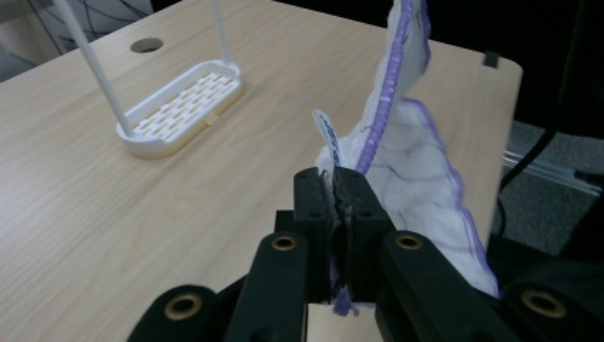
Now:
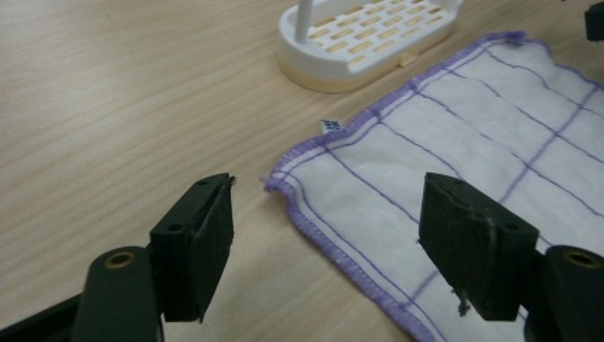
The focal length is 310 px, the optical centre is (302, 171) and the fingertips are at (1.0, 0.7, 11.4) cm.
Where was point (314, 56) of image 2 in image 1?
[138, 141]
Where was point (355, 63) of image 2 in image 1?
[171, 135]
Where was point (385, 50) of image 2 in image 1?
[192, 120]
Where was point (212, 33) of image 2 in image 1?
[80, 142]
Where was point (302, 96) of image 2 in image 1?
[144, 165]
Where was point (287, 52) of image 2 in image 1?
[124, 143]
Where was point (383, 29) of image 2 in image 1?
[192, 106]
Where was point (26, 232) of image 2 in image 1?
out of view
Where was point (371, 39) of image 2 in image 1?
[183, 115]
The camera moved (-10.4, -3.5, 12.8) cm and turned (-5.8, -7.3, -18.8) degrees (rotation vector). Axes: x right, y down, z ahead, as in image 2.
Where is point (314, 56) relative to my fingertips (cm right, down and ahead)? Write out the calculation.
In image 1: (138, 141)
Lens distortion: small
Without the rotation = (138, 141) rotated by (5.8, 7.3, 18.8) degrees = (204, 68)
Disparity in x = 204 - 314 = -110 px
Pixels from centre = 204 - 302 = -98 px
Depth = (focal length · move right - pixels from centre · move ahead) / disparity = (310 · (-10.4) - (-98) · 12.8) / (-110) = (-3224 - (-1254.4)) / (-110) = -1969.6 / (-110) = 17.9 cm
Right of the camera = (x - centre x) · depth / focal length = (314 - 302) · 17.9 / 310 = 0.7 cm
Down from the camera = (y - centre y) · depth / focal length = (56 - 171) · 17.9 / 310 = -6.6 cm
Offset = (right, down, depth) - fingertips = (0.7, -6.6, 17.9) - (1.0, 0.7, 11.4) = (-0.3, -7.3, 6.5) cm
Between the fingers? no
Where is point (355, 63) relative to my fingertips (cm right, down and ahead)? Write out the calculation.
In image 1: (171, 135)
Lens distortion: small
Without the rotation = (171, 135) rotated by (5.8, 7.3, 18.8) degrees = (235, 72)
Disparity in x = 235 - 355 = -120 px
Pixels from centre = 235 - 302 = -67 px
Depth = (focal length · move right - pixels from centre · move ahead) / disparity = (310 · (-10.4) - (-67) · 12.8) / (-120) = (-3224 - (-857.6)) / (-120) = -2366.4 / (-120) = 19.7 cm
Right of the camera = (x - centre x) · depth / focal length = (355 - 302) · 19.7 / 310 = 3.4 cm
Down from the camera = (y - centre y) · depth / focal length = (63 - 171) · 19.7 / 310 = -6.9 cm
Offset = (right, down, depth) - fingertips = (3.4, -6.9, 19.7) - (1.0, 0.7, 11.4) = (2.4, -7.6, 8.3) cm
Between the fingers? no
